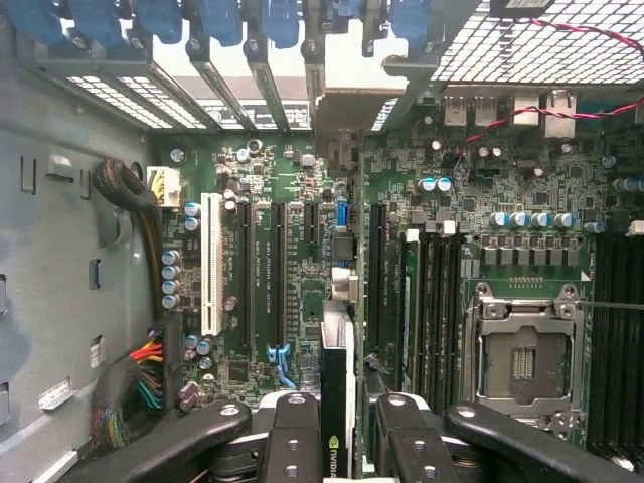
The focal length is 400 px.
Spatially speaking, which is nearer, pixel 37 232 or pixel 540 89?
pixel 37 232

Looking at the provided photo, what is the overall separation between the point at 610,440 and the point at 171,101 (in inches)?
12.85

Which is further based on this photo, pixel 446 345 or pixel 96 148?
pixel 446 345

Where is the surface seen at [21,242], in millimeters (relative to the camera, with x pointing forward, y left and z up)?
(145, 111, 2)

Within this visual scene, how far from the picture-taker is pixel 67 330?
0.565 feet

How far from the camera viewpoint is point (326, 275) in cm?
25.1

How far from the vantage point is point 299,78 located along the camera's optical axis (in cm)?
15.8

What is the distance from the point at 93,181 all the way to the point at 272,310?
0.404ft

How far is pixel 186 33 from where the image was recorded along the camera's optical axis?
13.4cm

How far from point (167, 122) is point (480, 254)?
203mm

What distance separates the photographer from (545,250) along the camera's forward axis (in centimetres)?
24.4

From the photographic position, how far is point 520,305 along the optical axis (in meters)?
0.25

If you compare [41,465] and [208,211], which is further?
[208,211]

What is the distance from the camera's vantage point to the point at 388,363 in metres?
0.25

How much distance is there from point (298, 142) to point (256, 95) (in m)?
0.07

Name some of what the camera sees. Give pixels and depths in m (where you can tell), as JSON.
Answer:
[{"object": "processor socket", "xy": [523, 351], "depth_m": 0.250}, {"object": "motherboard", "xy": [302, 161], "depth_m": 0.248}, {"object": "gpu", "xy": [337, 388]}]

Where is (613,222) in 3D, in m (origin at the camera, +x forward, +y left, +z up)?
(0.237, -0.177, 0.014)

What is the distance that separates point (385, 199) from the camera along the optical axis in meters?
0.25
